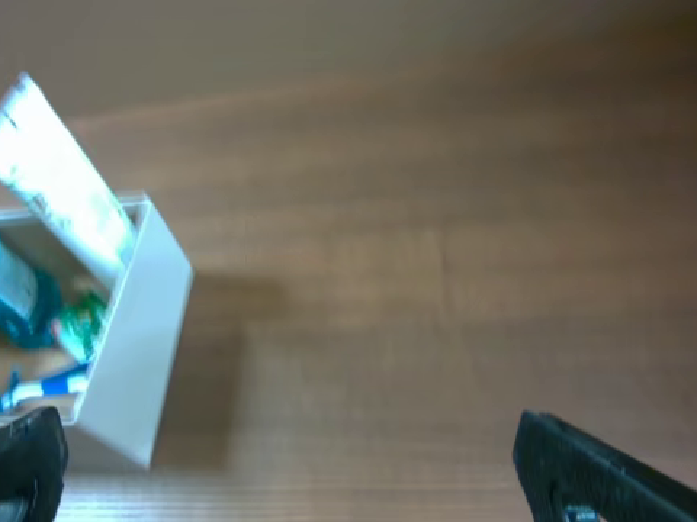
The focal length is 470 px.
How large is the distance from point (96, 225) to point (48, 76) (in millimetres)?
411

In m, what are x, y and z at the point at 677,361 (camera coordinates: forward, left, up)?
(0.351, -0.229, -0.071)

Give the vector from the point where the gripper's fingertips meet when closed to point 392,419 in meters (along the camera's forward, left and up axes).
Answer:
(0.251, -0.041, -0.080)

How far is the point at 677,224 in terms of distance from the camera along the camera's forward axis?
42.2 centimetres

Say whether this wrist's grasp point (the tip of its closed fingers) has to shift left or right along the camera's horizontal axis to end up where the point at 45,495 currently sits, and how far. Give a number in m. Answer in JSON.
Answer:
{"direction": "left", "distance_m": 0.046}

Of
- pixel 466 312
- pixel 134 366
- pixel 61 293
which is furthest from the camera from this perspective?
pixel 61 293

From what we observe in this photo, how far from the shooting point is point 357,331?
391mm

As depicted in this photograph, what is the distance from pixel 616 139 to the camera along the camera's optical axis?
1.605 feet

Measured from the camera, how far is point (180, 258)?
42.1cm

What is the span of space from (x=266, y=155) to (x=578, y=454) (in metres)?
0.503

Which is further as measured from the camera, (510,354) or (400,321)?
(400,321)

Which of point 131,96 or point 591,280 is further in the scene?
point 131,96

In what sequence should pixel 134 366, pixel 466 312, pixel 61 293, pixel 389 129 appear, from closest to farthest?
pixel 134 366, pixel 466 312, pixel 61 293, pixel 389 129

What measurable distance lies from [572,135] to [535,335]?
24.0 centimetres

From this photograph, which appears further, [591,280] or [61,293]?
[61,293]

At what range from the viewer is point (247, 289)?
1.407 feet

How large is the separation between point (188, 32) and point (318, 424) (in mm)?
489

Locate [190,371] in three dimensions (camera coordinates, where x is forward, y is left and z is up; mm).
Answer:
(384, 132, -93)

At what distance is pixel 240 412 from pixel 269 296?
107 mm

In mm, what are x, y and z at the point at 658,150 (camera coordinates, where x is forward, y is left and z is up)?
(475, -293, 106)

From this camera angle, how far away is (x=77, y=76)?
59.3 centimetres

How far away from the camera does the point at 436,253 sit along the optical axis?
16.93 inches

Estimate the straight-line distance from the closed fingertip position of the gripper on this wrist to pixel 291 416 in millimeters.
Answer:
274

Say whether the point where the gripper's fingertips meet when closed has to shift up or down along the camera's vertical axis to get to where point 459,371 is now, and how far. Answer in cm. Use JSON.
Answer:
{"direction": "down", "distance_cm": 4.9}

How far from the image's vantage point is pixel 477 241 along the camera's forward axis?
17.05 inches

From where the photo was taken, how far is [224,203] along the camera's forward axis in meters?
0.500

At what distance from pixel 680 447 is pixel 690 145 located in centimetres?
29.7
